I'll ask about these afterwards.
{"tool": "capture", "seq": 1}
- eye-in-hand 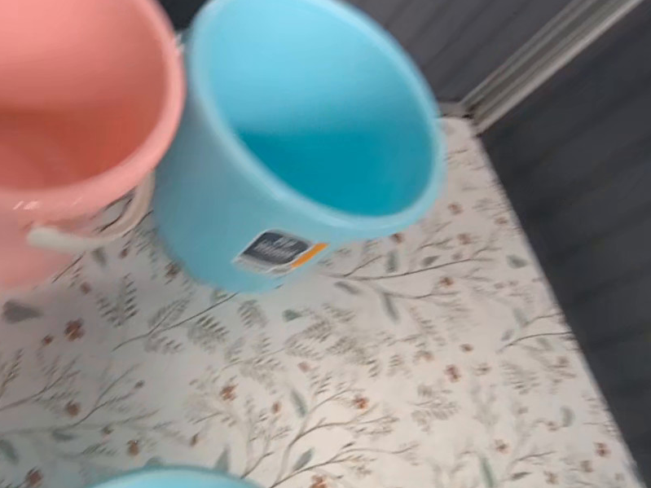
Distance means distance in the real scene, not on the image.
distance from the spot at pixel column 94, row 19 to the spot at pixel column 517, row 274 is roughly 58.7 cm
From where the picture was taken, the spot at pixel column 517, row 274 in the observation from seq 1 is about 76.5 cm away.
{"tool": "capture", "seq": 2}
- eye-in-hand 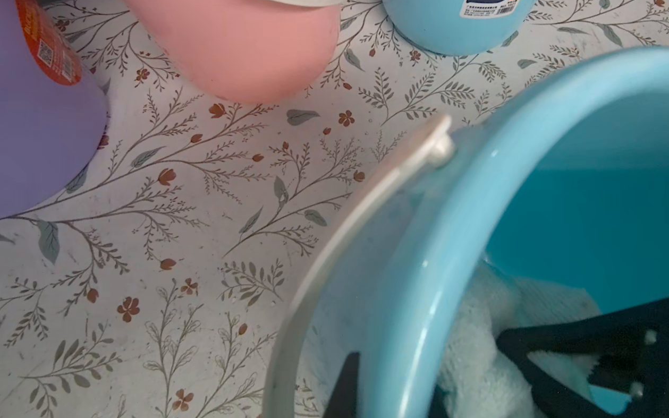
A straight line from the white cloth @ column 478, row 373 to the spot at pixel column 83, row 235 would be 33.1 cm long.
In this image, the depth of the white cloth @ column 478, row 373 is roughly 13.3 cm.
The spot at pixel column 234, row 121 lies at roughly 35.8 cm from the camera.
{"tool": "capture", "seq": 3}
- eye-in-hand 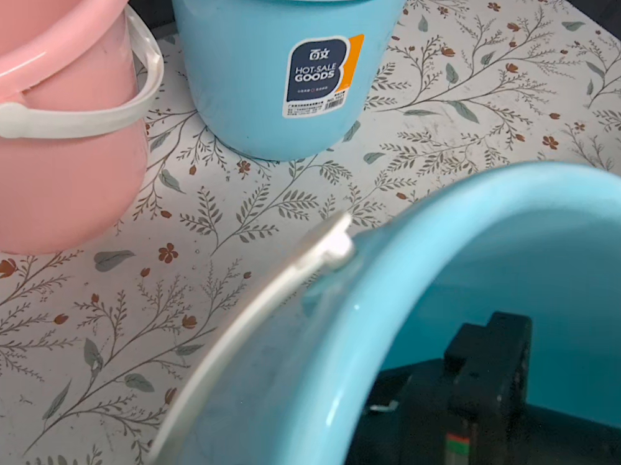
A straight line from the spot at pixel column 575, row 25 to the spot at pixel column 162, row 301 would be 59.1 cm long.
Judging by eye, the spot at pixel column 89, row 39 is 19.6 cm from the camera.
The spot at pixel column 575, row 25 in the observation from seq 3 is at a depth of 57.1 cm.
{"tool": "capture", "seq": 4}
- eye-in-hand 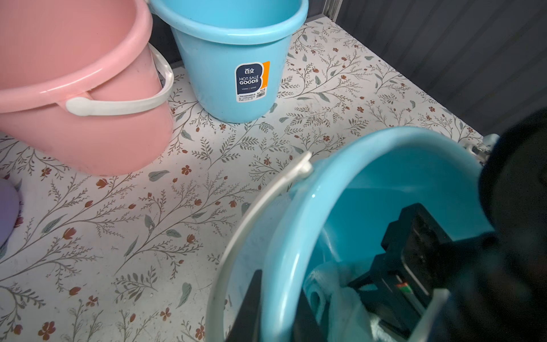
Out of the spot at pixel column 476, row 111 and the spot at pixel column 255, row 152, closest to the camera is the spot at pixel column 255, row 152.
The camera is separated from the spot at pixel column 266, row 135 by 38.5 cm.
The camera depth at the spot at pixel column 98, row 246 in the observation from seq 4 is 26.6 cm.
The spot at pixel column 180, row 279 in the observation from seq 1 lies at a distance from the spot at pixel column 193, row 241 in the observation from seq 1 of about 6.0 cm.
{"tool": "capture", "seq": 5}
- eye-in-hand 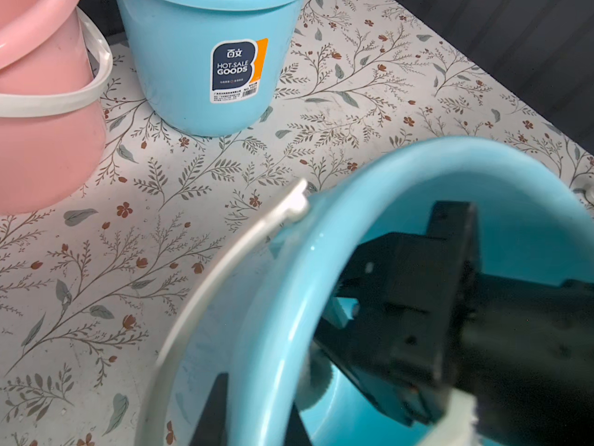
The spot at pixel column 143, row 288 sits 28.1 cm from the camera.
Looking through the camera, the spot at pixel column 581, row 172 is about 51.3 cm away.
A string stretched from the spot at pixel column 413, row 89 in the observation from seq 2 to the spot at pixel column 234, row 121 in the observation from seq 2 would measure 18.3 cm.
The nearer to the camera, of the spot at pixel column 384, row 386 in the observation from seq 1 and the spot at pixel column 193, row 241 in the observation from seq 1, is the spot at pixel column 193, row 241 in the observation from seq 1.
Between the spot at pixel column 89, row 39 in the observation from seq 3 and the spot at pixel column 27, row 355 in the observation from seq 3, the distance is 21.6 cm.
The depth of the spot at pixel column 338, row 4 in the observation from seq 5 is 56.6 cm.
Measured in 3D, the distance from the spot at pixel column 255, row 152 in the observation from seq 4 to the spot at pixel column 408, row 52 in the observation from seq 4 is 54.2 cm.
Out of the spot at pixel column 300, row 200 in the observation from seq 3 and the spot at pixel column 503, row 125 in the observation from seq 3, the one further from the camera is the spot at pixel column 503, row 125 in the observation from seq 3.
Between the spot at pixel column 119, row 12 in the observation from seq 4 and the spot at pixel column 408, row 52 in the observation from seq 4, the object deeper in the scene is the spot at pixel column 408, row 52 in the observation from seq 4.
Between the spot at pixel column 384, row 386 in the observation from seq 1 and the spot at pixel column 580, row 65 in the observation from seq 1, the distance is 49.4 cm.
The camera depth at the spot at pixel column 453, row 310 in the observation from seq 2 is 6.5 cm.
